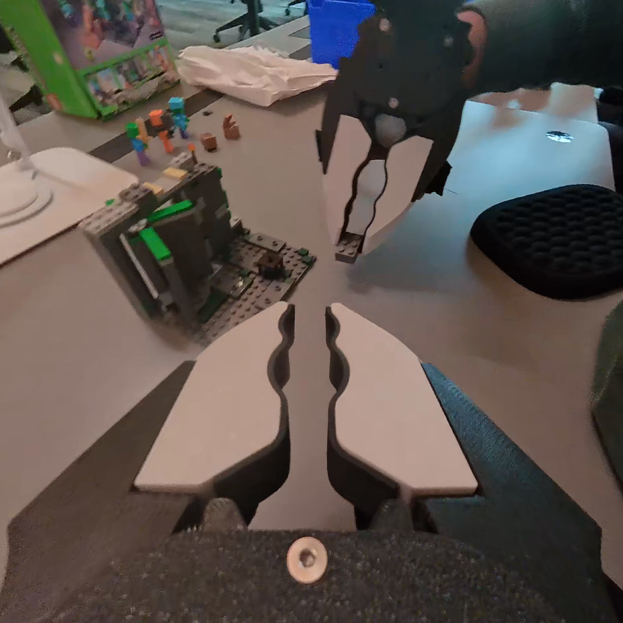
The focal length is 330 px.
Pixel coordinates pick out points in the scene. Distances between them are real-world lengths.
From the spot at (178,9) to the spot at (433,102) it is 556.3 cm.
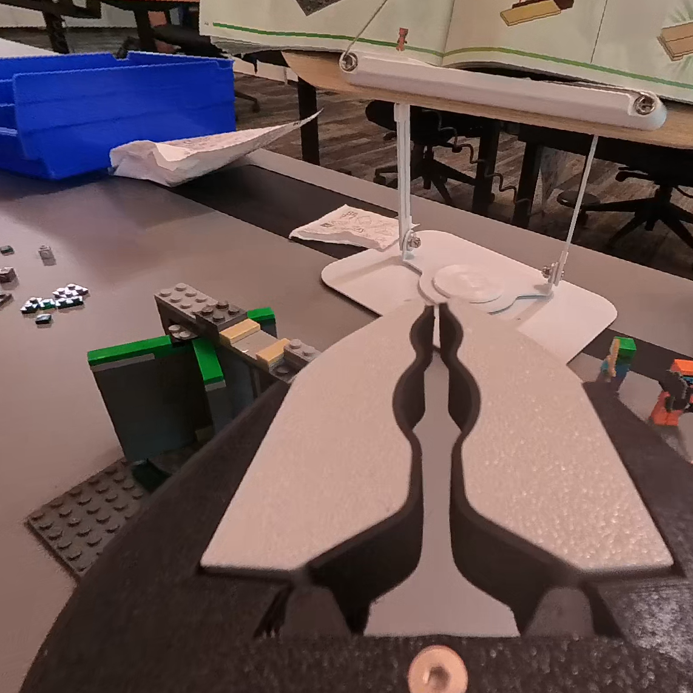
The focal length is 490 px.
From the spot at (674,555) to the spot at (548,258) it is 46.1 cm.
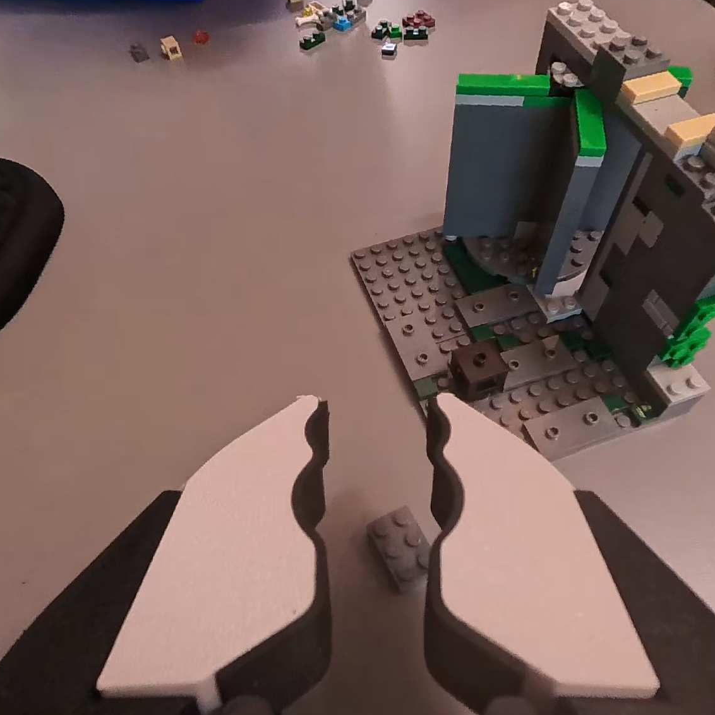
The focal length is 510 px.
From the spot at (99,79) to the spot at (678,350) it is 37.5 cm.
